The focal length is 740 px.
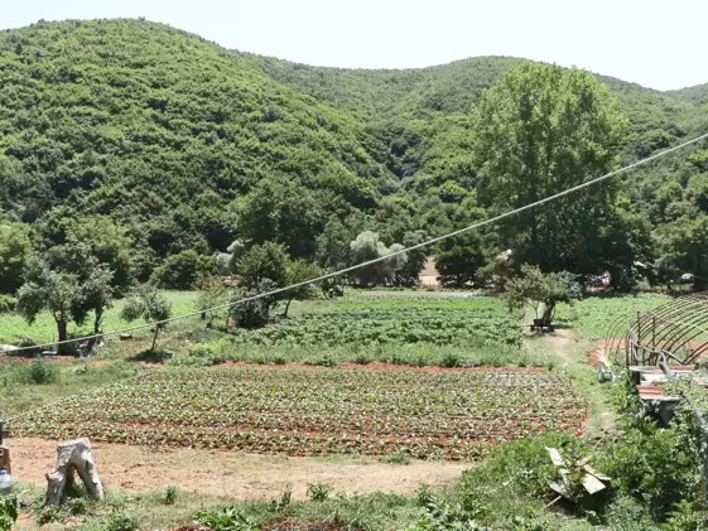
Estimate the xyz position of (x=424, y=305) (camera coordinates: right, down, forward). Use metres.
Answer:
(4.18, 2.38, 43.38)

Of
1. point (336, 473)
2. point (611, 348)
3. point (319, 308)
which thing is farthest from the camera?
point (319, 308)

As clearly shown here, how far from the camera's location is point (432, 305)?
1701 inches

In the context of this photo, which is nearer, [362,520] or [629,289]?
[362,520]

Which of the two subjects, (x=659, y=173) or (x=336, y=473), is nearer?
(x=336, y=473)

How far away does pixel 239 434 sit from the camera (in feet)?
54.6

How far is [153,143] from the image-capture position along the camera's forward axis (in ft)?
260

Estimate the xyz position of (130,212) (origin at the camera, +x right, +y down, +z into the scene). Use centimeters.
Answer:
(-2103, -499, 6995)

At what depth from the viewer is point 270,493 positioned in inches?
484

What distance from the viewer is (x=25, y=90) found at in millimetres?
78956

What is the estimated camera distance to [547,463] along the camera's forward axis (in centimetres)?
1168

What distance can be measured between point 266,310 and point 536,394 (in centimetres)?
1870

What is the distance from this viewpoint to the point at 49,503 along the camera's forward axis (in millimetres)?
11211

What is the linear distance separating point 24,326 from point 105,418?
21.0 m

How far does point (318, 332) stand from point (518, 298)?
901 cm

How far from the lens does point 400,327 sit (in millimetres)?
33397

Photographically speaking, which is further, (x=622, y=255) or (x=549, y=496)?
(x=622, y=255)

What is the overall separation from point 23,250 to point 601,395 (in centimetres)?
3813

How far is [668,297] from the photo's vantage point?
151 feet

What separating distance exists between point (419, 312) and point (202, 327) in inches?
453

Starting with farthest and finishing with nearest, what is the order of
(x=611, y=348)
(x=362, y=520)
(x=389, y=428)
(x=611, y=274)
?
(x=611, y=274) → (x=611, y=348) → (x=389, y=428) → (x=362, y=520)

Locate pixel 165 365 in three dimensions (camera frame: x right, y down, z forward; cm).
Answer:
(-669, 355, 2640)

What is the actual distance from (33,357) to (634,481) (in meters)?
23.7
